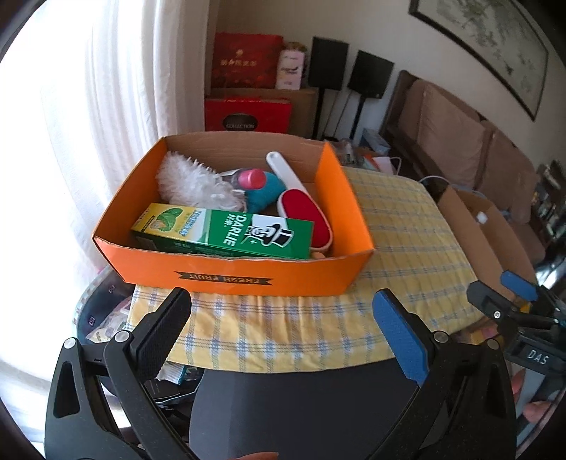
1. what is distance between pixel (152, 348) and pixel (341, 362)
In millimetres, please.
207
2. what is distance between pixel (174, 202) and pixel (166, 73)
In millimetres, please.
246
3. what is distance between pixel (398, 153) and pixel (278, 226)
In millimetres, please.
934
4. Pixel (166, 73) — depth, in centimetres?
27.9
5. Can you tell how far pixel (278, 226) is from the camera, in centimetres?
23.9
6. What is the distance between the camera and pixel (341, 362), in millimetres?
200
